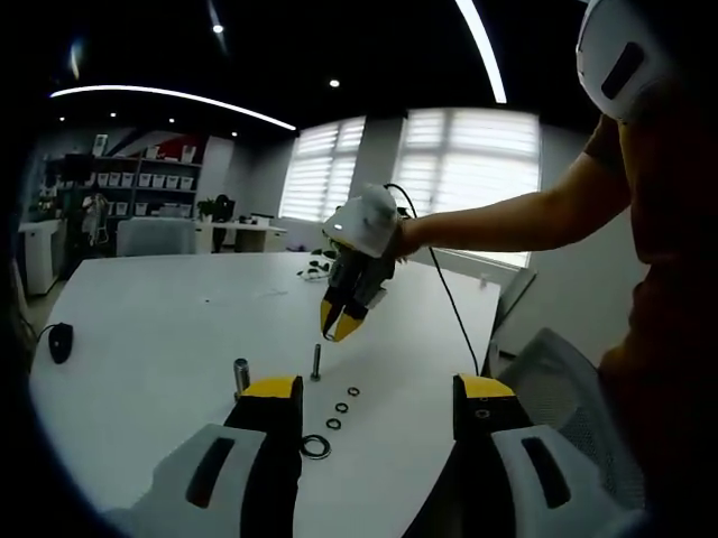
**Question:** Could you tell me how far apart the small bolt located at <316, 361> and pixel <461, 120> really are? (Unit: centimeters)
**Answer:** approximately 282.1 cm

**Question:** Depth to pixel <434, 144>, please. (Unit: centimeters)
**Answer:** approximately 232.3 cm

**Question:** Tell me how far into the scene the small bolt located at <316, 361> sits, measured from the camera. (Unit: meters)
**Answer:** approximately 0.325 m

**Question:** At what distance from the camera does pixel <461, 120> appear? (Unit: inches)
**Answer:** approximately 82.7 in

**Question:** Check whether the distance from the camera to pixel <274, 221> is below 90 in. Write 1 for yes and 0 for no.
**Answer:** 0

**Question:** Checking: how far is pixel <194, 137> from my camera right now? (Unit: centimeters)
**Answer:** approximately 311.2 cm

